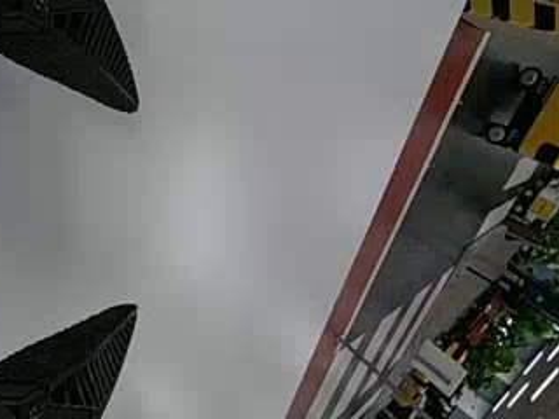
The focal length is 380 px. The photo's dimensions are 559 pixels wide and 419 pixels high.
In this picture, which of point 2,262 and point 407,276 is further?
point 407,276

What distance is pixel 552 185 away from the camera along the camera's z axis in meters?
7.340

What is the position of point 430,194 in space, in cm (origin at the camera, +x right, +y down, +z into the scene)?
(130.8, -12.9, 323.4)

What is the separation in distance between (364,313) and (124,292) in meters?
3.561

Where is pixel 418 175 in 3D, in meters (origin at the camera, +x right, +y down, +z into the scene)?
(1.069, -0.262, 2.878)

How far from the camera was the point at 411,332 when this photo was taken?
17.966 ft

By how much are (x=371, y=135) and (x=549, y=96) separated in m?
3.694

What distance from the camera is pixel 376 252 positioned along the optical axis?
3.084 meters

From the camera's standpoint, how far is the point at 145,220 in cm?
26.1

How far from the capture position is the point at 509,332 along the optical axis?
8116 millimetres

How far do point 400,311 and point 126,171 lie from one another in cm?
475.9

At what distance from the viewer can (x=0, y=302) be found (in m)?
0.220

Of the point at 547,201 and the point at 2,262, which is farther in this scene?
the point at 547,201

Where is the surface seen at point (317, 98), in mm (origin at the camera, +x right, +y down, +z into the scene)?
(32, -94, 319)

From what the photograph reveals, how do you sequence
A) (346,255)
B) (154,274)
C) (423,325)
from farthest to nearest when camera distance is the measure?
(423,325), (346,255), (154,274)

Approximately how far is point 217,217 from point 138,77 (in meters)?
0.132

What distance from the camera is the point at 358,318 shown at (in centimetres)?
359.1

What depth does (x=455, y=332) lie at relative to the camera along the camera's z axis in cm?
823.7

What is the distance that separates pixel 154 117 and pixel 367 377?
539.0cm

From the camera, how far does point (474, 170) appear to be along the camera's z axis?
382.2cm

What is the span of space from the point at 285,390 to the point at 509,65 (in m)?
3.435

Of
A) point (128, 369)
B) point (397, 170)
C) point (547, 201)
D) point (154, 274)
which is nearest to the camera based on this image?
point (154, 274)
